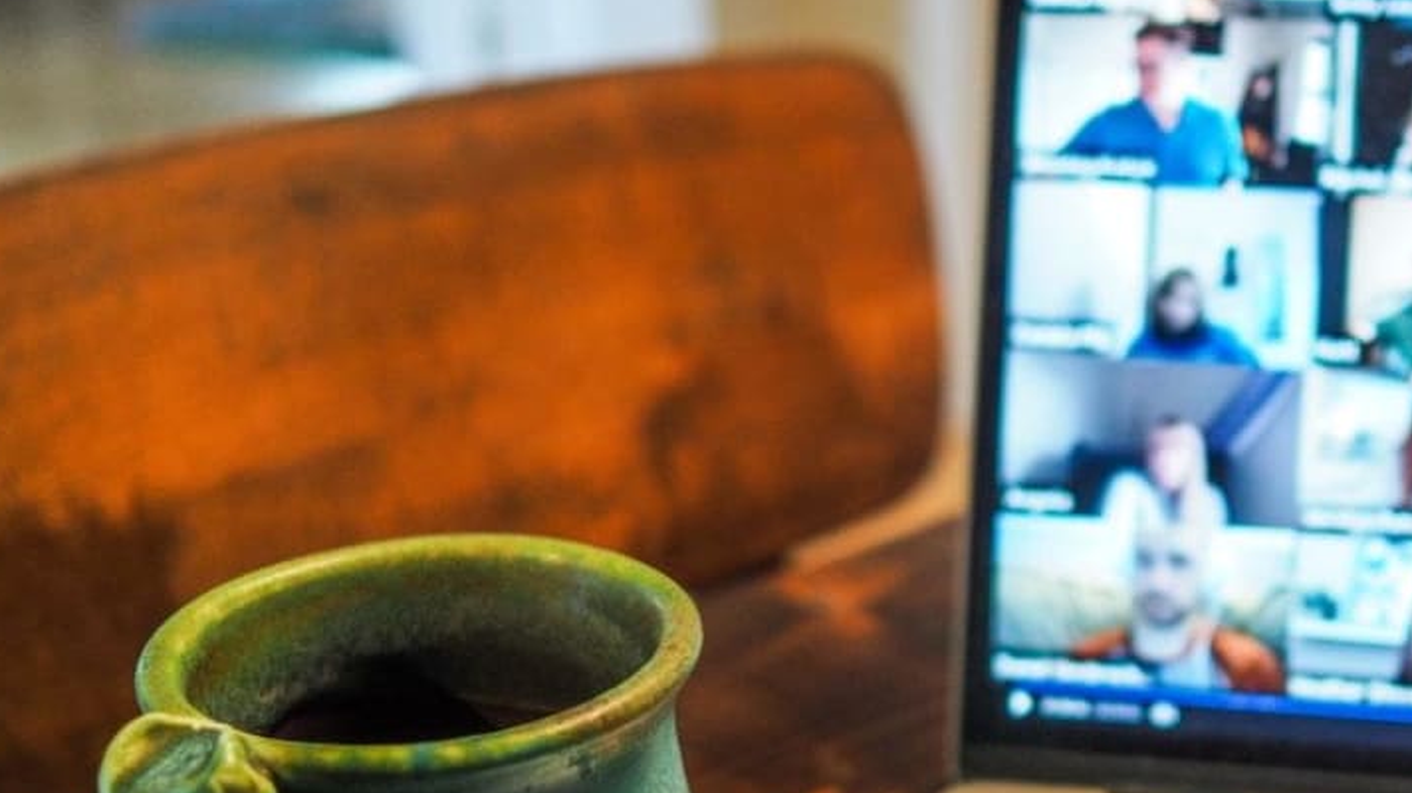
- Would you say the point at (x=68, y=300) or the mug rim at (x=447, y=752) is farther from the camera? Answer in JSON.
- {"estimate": "point at (x=68, y=300)"}
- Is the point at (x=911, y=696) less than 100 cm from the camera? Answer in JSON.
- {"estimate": true}
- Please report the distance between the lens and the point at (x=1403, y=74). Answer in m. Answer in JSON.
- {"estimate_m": 0.587}
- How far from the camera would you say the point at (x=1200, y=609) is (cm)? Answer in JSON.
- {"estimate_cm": 60.6}
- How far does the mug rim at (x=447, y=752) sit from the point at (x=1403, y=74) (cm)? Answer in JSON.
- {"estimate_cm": 26.0}
